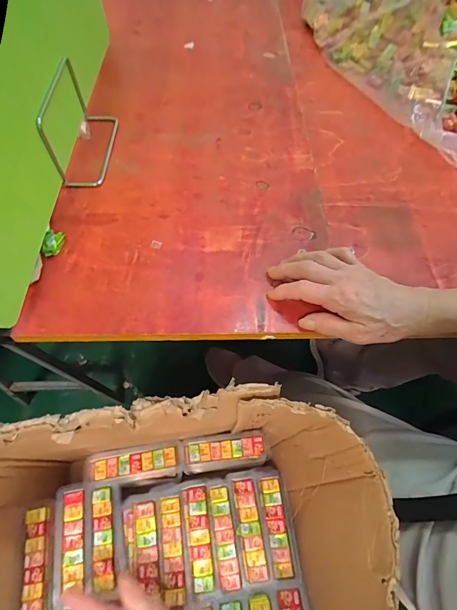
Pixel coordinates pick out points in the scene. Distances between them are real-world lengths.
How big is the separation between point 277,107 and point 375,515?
1.838 ft

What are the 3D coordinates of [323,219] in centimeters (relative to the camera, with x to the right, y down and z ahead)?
(11.9, -10.7, 43.0)

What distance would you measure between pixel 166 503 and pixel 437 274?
464 millimetres

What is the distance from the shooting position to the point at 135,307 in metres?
0.36

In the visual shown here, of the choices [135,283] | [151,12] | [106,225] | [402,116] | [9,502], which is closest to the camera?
[135,283]

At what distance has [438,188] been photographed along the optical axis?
0.46 metres

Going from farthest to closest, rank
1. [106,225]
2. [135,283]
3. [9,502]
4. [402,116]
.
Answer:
[402,116]
[9,502]
[106,225]
[135,283]

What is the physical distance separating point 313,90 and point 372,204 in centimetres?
23.7

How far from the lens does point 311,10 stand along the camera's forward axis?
0.64 meters

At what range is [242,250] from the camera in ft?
1.33

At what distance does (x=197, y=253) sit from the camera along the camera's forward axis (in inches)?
15.64

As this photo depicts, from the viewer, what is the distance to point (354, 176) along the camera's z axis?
47.3 centimetres

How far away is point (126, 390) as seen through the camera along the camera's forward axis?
1000 mm

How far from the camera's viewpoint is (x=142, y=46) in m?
0.65

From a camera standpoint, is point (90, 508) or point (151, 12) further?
point (151, 12)

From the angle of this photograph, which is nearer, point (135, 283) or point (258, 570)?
point (135, 283)

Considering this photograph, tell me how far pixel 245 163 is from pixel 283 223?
0.12 m

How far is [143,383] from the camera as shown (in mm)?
985

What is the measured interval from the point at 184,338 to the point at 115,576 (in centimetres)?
35.0

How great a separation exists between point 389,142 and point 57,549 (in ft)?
2.44

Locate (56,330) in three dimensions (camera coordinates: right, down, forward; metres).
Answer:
(-0.175, 0.026, 0.350)

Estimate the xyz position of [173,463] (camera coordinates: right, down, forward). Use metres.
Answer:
(-0.084, 0.241, 0.525)

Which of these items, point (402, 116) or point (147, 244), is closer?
point (147, 244)
